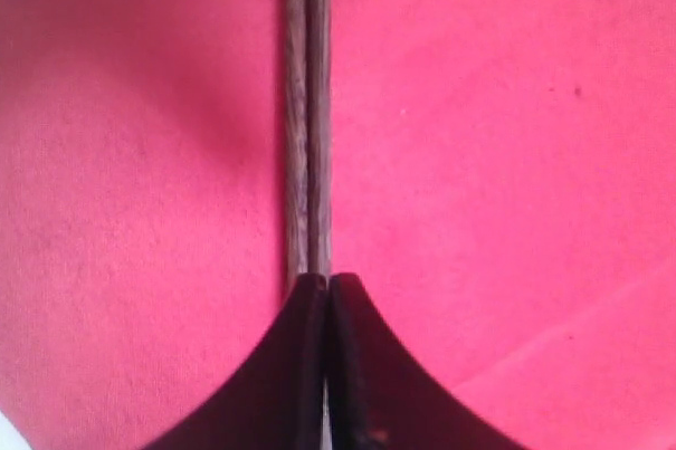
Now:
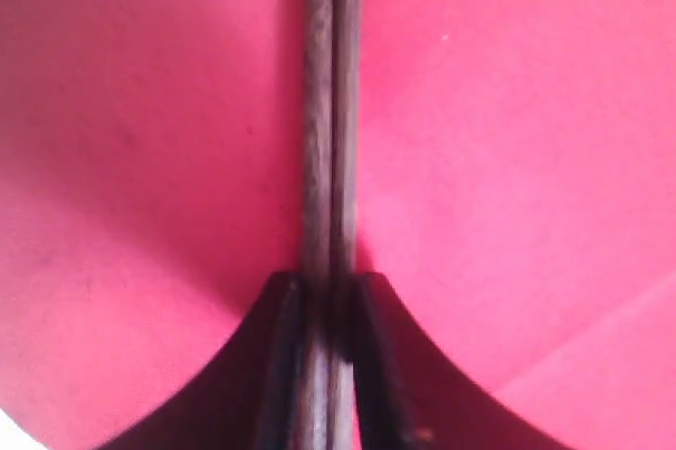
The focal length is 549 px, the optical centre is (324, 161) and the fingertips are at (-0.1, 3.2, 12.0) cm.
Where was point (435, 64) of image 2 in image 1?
[392, 131]
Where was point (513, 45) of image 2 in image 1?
[449, 126]
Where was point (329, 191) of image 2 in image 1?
[306, 215]
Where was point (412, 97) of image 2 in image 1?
[369, 153]
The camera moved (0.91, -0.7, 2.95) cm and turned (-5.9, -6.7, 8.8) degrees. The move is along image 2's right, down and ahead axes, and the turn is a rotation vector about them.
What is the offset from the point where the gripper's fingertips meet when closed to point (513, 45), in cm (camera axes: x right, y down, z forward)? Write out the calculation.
Same point in image 1: (449, 126)
Lens distortion: small
Corrected for the turn = (449, 126) rotated by (5.9, 6.7, -8.8) degrees = (509, 42)
Disparity in x = 509 - 513 = -4 px, too small to triangulate
Depth by eye ≈ 12.1 cm
Right of the camera = (x - centre x) · depth / focal length = (513 - 324) · 12.1 / 549 = 4.2 cm
Down from the camera = (y - centre y) · depth / focal length = (45 - 161) · 12.1 / 549 = -2.6 cm
From the fingertips = (right, down, depth) - fingertips = (4.2, -2.6, 12.1) - (-0.1, 3.2, 12.0) = (4.3, -5.8, 0.1) cm
If I closed now, would that point be between the fingertips? no
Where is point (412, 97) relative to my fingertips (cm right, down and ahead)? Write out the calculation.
Same point in image 1: (369, 153)
Lens distortion: small
Corrected for the turn = (369, 153) rotated by (5.9, 6.7, -8.8) degrees = (429, 84)
Disparity in x = 429 - 412 = 17 px
Pixels from centre = 429 - 324 = 105 px
Depth = (focal length · move right - pixels from centre · move ahead) / disparity = (549 · 0.91 - 105 · 2.95) / 17 = (499.59 - 309.75) / 17 = 189.84 / 17 = 11.2 cm
Right of the camera = (x - centre x) · depth / focal length = (412 - 324) · 11.2 / 549 = 1.8 cm
Down from the camera = (y - centre y) · depth / focal length = (97 - 161) · 11.2 / 549 = -1.3 cm
From the fingertips = (right, down, depth) - fingertips = (1.8, -1.3, 11.2) - (-0.1, 3.2, 12.0) = (1.9, -4.5, -0.8) cm
If I closed now, would that point be between the fingertips? no
